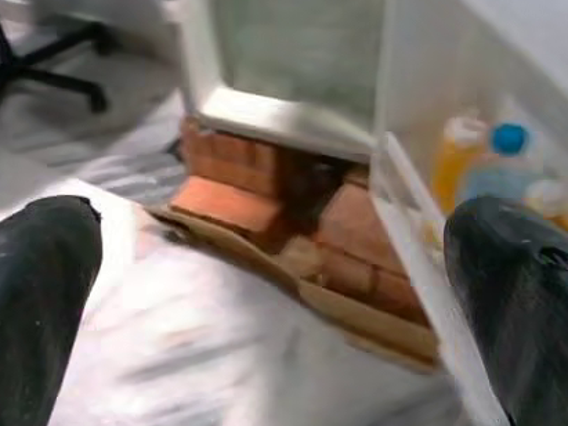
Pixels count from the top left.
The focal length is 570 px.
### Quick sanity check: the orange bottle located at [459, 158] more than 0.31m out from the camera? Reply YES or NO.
YES

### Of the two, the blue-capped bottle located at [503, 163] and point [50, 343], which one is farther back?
blue-capped bottle located at [503, 163]

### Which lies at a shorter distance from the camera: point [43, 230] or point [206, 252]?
point [43, 230]

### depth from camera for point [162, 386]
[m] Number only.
0.871

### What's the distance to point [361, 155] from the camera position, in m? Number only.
0.866

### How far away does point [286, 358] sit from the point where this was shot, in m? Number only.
0.894

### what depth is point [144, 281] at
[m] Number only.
1.005

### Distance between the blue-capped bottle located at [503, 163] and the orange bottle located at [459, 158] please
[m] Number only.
0.065

